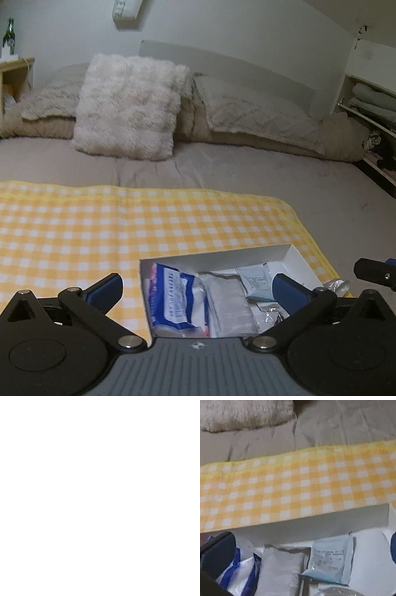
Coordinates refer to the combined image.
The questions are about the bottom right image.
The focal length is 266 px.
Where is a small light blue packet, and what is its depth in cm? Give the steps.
Position in the image: (331, 560)
Opposite edges: (310, 553), (352, 561)
Apparent size = √((352 − 310)² + (561 − 553)²) = 43 px
Actual size ≈ 6.3 cm
Depth = focal length × actual size ÷ apparent size = 266 × 6.3 ÷ 43 = 39.0 cm
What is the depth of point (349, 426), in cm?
69.8
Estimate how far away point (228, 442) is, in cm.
75.0
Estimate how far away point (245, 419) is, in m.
0.77
